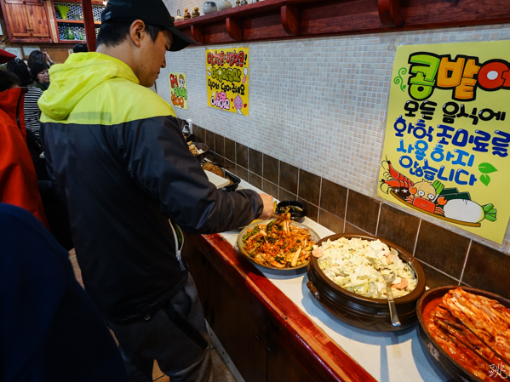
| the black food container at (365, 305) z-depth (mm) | 912 |
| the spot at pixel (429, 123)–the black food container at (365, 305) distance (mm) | 548 |
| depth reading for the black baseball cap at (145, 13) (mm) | 1020 |
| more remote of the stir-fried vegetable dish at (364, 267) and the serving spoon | stir-fried vegetable dish |
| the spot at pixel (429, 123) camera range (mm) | 1013 |
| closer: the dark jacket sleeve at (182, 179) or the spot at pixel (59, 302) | spot at pixel (59, 302) |
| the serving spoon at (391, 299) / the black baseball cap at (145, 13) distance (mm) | 1056 |
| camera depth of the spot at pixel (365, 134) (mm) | 1199 |
